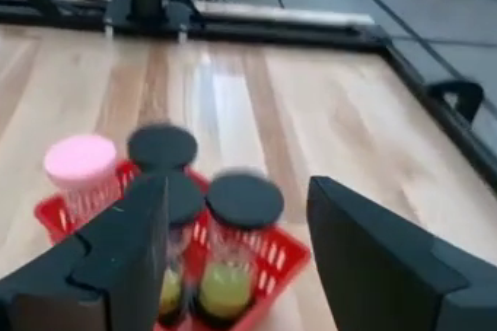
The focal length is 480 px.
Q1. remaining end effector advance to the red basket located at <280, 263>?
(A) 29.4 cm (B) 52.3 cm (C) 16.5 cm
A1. (C) 16.5 cm

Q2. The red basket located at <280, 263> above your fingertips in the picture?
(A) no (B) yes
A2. (A) no

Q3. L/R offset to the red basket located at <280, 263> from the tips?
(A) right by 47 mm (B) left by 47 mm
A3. (A) right by 47 mm

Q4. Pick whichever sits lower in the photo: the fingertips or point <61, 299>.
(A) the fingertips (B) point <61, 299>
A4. (B) point <61, 299>

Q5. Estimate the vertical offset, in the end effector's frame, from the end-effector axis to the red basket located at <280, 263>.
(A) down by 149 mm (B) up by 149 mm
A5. (A) down by 149 mm

